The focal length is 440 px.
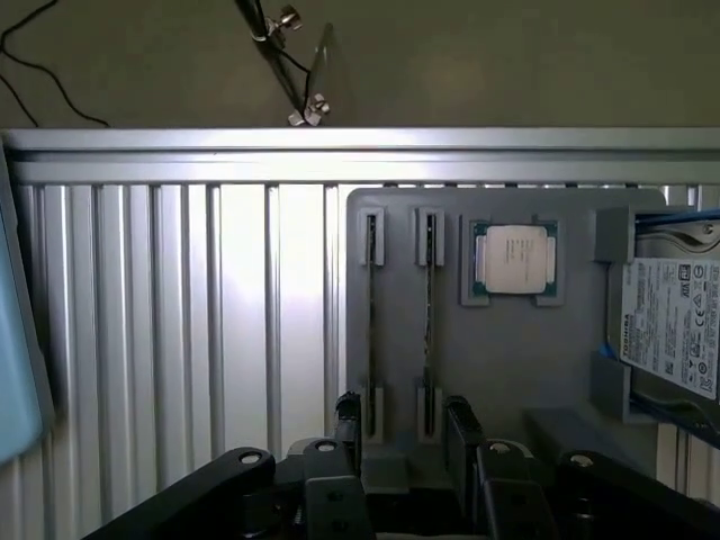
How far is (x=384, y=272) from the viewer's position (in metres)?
0.286

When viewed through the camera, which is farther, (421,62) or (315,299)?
(421,62)

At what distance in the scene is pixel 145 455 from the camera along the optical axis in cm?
30.6

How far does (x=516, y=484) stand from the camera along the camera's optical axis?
3.46 inches

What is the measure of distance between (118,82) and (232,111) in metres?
0.300

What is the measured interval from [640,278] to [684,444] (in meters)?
0.144

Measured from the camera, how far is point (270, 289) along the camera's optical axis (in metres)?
0.301

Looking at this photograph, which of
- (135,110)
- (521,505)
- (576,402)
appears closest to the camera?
(521,505)

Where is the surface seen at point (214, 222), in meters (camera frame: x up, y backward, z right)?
(0.036, -0.300, -0.098)

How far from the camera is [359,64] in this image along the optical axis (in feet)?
3.695

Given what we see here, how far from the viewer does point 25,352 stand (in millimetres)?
267

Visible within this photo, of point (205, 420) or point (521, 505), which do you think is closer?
point (521, 505)

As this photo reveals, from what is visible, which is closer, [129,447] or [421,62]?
[129,447]

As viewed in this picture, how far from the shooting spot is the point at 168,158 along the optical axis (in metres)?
0.297

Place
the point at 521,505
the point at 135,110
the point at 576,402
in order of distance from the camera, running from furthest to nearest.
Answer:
the point at 135,110 > the point at 576,402 > the point at 521,505

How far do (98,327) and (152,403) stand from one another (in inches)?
2.51

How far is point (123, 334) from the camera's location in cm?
30.2

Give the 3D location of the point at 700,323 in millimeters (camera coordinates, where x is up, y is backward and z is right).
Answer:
(-22, -199, 155)

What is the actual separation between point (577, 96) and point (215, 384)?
1.186 m

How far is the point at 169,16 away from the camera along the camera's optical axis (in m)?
1.114

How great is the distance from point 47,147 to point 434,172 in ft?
0.853

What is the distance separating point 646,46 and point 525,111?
347mm

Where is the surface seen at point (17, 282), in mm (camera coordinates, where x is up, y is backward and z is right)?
(-5, -269, -210)
